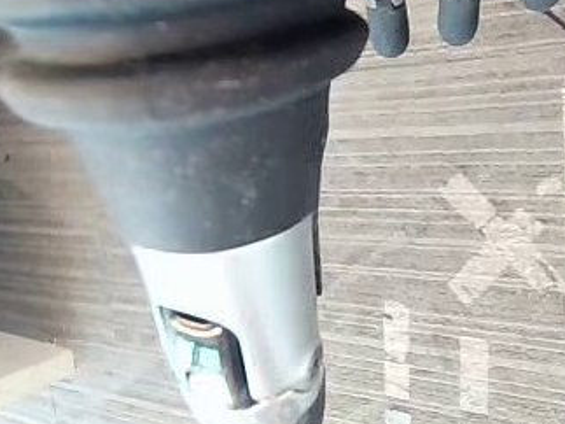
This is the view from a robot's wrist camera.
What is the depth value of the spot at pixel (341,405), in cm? 80.7 centimetres.
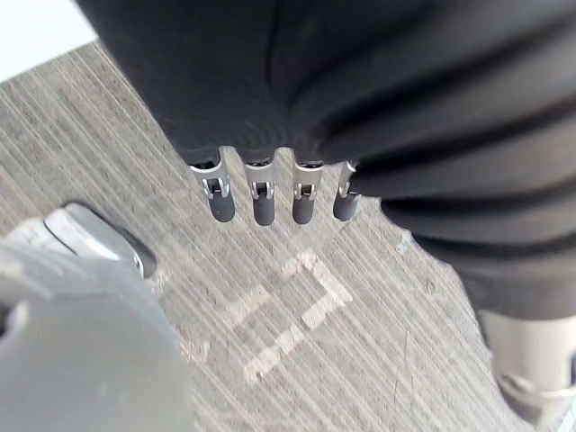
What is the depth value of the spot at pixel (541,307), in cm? 6.8 centimetres.
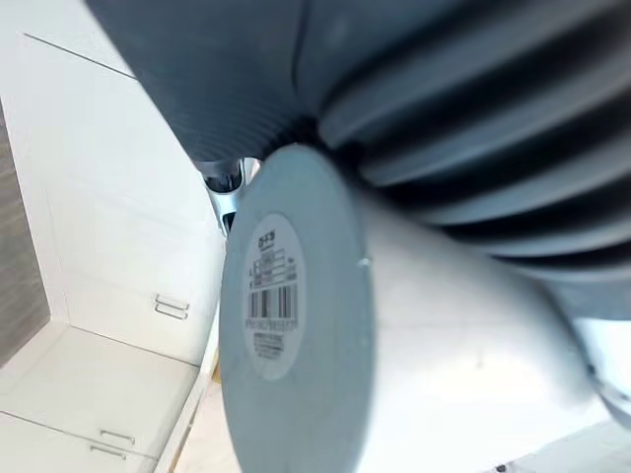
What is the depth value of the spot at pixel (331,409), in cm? 6.1 centimetres.
